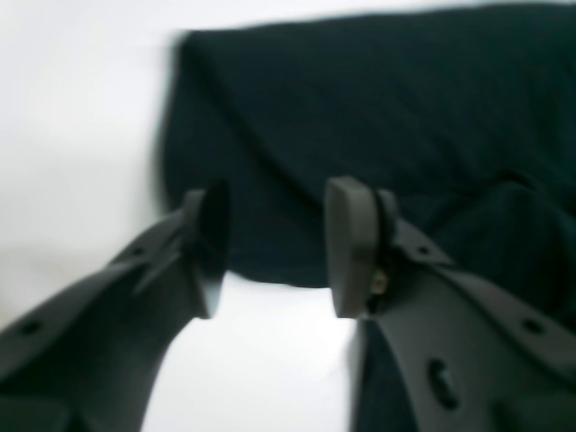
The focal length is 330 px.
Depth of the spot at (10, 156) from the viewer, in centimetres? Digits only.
16
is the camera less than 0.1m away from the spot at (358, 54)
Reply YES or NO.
NO
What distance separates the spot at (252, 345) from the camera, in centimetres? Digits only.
18
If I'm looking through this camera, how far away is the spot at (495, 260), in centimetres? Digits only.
18
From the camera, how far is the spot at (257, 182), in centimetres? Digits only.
19
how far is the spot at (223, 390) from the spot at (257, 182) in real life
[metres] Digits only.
0.11
